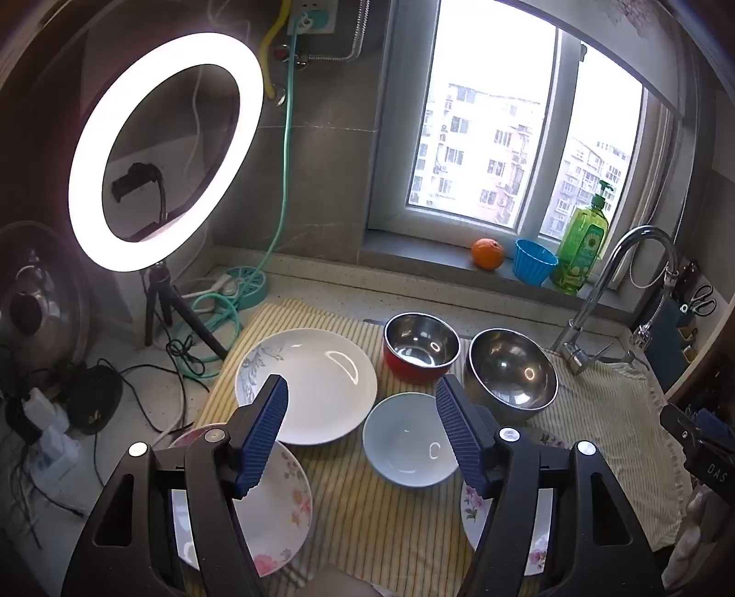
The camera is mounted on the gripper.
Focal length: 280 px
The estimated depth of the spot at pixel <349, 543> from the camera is 21.3 cm.
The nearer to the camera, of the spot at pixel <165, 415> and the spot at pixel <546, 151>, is the spot at pixel <165, 415>.
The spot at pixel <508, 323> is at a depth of 57.1 cm.
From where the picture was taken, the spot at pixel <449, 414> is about 9.6 cm away.
